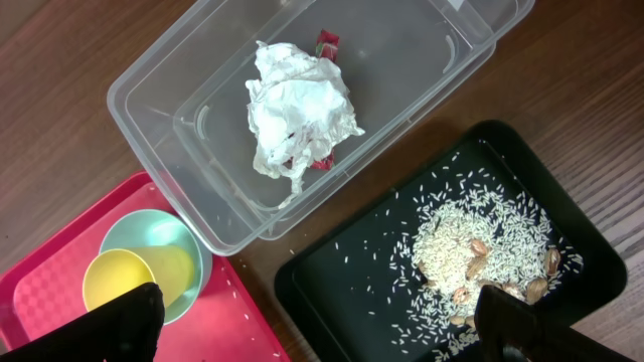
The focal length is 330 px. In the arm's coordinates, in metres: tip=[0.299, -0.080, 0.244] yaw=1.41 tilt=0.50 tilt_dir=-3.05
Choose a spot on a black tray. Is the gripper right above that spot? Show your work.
Black tray: pixel (327, 301)
Where the gripper would land: (352, 225)
Offset right in the picture ≈ -0.026 m
Offset up in the picture ≈ -0.081 m
Picture right, in the arm's axes = (cos(yaw), sin(yaw)) = (cos(1.41), sin(1.41)) = (0.160, 0.987)
Picture up, in the arm's axes = (-sin(yaw), cos(yaw)) = (-0.987, 0.160)
Move = offset right · picture right + offset up · picture up = -0.026 · (0.160, 0.987) + (-0.081) · (-0.987, 0.160) = (0.076, -0.039) m
New position = tip + move = (0.299, -0.080) + (0.076, -0.039) = (0.375, -0.119) m
Distance to move = √(0.076² + (-0.039)²) = 0.085 m
Lined up (within 0.02 m)? 0.085 ≥ 0.02, so no
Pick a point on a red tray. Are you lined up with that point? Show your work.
Red tray: pixel (222, 332)
Where the gripper would land: (352, 225)
Offset right in the picture ≈ -0.144 m
Offset up in the picture ≈ -0.123 m
Picture right, in the arm's axes = (cos(yaw), sin(yaw)) = (cos(1.41), sin(1.41)) = (0.160, 0.987)
Picture up, in the arm's axes = (-sin(yaw), cos(yaw)) = (-0.987, 0.160)
Move = offset right · picture right + offset up · picture up = -0.144 · (0.160, 0.987) + (-0.123) · (-0.987, 0.160) = (0.098, -0.162) m
New position = tip + move = (0.299, -0.080) + (0.098, -0.162) = (0.397, -0.242) m
Distance to move = √(0.098² + (-0.162)²) = 0.189 m
Lined up (within 0.02 m)? 0.189 ≥ 0.02, so no
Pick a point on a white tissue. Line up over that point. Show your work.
White tissue: pixel (300, 107)
Where the gripper would land: (352, 225)
Offset right in the picture ≈ -0.048 m
Offset up in the picture ≈ 0.116 m
Picture right, in the arm's axes = (cos(yaw), sin(yaw)) = (cos(1.41), sin(1.41)) = (0.160, 0.987)
Picture up, in the arm's axes = (-sin(yaw), cos(yaw)) = (-0.987, 0.160)
Move = offset right · picture right + offset up · picture up = -0.048 · (0.160, 0.987) + 0.116 · (-0.987, 0.160) = (-0.122, -0.029) m
New position = tip + move = (0.299, -0.080) + (-0.122, -0.029) = (0.177, -0.109) m
Distance to move = √((-0.122)² + (-0.029)²) = 0.125 m
Lined up before moving (within 0.02 m)? 0.125 ≥ 0.02, so no
